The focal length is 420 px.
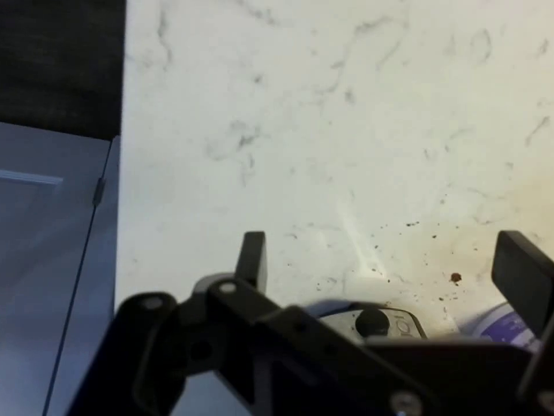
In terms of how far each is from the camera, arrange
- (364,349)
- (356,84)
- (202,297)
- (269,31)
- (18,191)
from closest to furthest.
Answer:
(364,349) < (202,297) < (269,31) < (356,84) < (18,191)

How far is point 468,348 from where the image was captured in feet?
0.302

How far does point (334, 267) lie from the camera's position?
37.2 centimetres

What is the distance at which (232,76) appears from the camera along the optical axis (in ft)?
0.833

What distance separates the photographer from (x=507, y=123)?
0.312 meters

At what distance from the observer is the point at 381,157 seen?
0.309 metres

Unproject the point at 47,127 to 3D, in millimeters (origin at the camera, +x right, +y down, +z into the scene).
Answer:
(-597, -210, 1147)

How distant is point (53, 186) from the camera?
3.506 feet

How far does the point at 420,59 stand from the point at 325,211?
129 mm

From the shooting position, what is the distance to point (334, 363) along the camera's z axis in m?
0.080

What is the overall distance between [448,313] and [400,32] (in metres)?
0.318

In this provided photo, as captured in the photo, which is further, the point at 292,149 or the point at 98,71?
the point at 98,71

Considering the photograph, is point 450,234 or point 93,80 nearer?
point 450,234

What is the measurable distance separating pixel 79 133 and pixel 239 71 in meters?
1.054

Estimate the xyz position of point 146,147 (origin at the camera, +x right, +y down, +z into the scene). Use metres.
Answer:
(-0.081, -0.038, 0.272)

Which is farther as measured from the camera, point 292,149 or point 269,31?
point 292,149

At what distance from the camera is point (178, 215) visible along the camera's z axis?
12.12 inches

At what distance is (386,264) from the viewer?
0.384 m

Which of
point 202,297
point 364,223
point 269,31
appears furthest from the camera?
point 364,223

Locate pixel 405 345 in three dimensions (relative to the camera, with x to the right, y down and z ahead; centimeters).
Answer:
(2.9, 3.1, 9.4)

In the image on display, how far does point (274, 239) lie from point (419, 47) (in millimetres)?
174

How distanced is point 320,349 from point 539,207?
0.375m

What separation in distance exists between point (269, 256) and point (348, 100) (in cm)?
14.2
